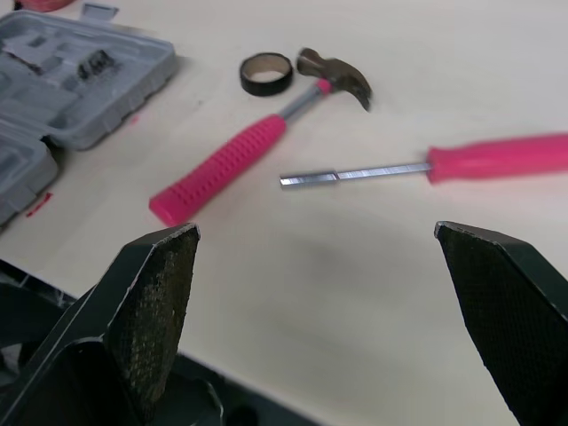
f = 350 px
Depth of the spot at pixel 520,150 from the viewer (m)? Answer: 0.19 meters
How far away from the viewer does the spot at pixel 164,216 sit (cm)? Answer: 19 centimeters
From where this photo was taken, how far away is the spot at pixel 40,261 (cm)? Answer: 19 centimeters
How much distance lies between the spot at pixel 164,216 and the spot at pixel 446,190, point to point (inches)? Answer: 6 inches
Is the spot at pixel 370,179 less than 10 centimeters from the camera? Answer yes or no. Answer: no
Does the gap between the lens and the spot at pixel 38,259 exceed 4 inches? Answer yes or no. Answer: yes
